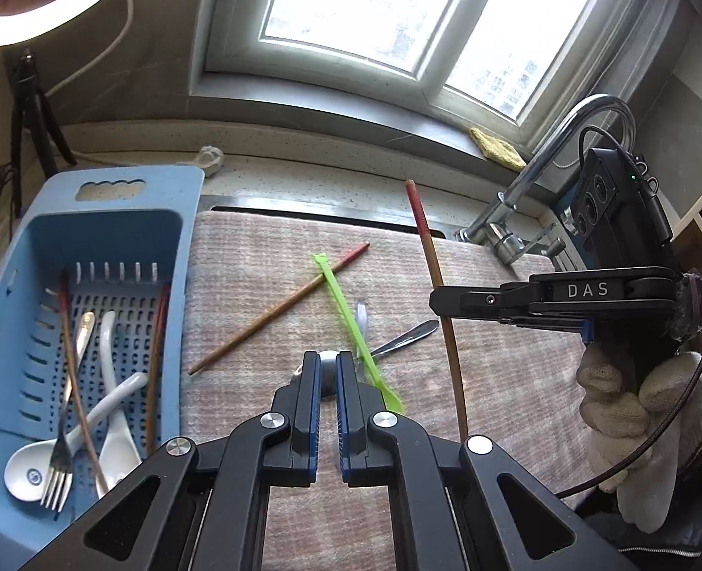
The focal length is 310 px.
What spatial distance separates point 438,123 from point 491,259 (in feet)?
0.96

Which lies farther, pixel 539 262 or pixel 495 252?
pixel 539 262

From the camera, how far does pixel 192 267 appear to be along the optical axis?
24.4 cm

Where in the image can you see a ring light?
[36,1]

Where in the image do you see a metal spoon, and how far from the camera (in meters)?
[408, 336], 0.282 meters

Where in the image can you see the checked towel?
(259, 259)

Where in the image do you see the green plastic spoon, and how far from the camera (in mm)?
(353, 328), 259 mm

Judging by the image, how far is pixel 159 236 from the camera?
21.8 centimetres

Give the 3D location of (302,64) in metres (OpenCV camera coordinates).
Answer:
(-0.071, -0.356, 0.396)

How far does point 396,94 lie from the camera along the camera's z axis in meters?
0.48

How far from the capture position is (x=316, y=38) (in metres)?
0.38

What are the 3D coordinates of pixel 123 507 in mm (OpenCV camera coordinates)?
(-49, 50, 40)

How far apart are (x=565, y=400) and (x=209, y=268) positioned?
1.457 feet

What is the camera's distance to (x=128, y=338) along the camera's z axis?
0.672 feet

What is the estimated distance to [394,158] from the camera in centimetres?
45.8

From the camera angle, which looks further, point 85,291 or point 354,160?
point 354,160

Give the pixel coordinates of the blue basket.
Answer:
(1, 299)

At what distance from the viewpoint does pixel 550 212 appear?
62.8 centimetres

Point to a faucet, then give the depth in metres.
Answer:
(557, 150), 0.301 metres

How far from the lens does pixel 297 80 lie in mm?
418

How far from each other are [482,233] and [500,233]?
0.03 meters

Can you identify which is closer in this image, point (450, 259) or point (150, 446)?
point (150, 446)
